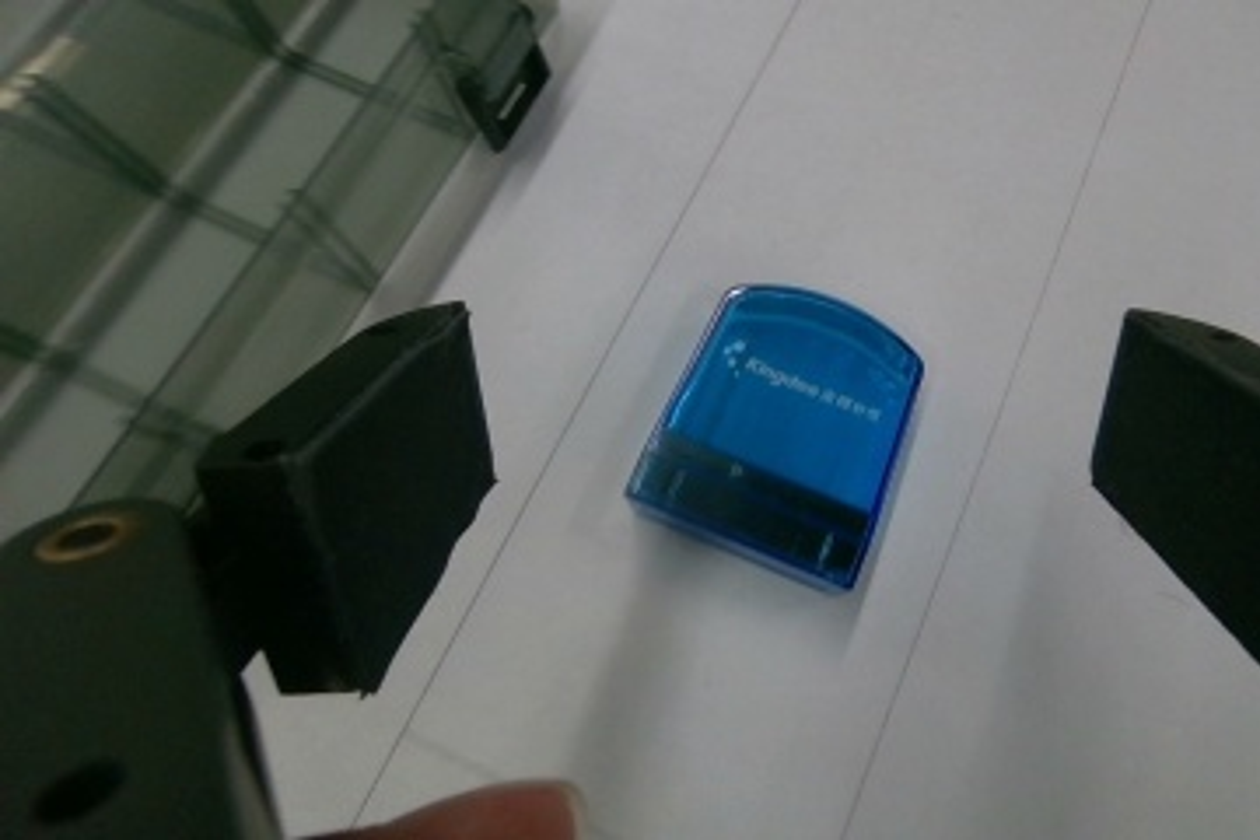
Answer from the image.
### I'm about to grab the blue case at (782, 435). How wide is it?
5 cm

